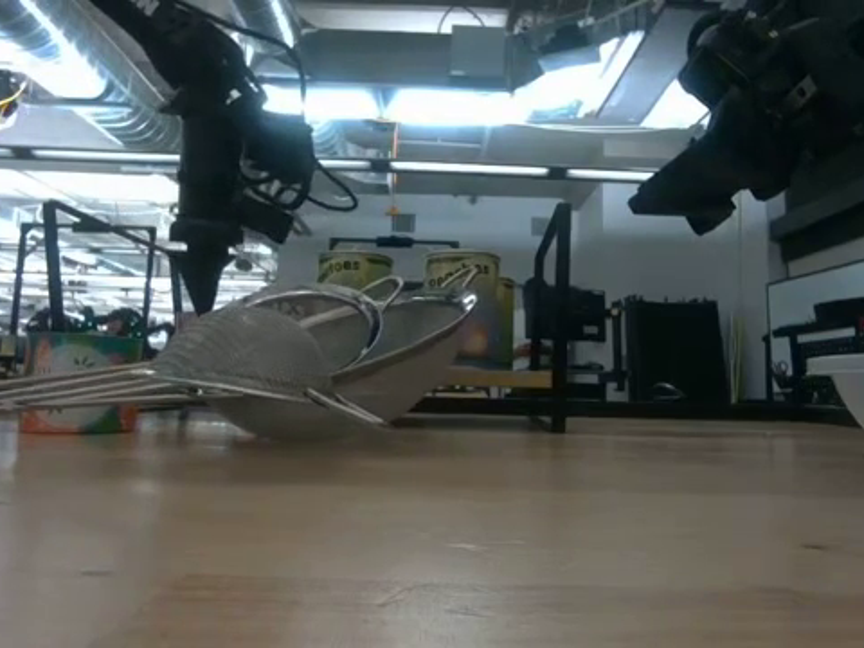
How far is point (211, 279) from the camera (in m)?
0.587
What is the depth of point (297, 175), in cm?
64.7
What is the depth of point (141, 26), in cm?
53.9
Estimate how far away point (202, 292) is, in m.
0.587
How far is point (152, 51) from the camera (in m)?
0.560
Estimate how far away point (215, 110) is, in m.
0.567
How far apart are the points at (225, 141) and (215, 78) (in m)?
0.059
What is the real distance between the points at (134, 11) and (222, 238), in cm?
22.0
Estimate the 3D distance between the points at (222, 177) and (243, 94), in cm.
8.5
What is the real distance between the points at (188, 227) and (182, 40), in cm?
18.4
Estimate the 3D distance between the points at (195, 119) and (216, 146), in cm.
3.1
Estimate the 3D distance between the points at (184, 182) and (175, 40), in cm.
12.8
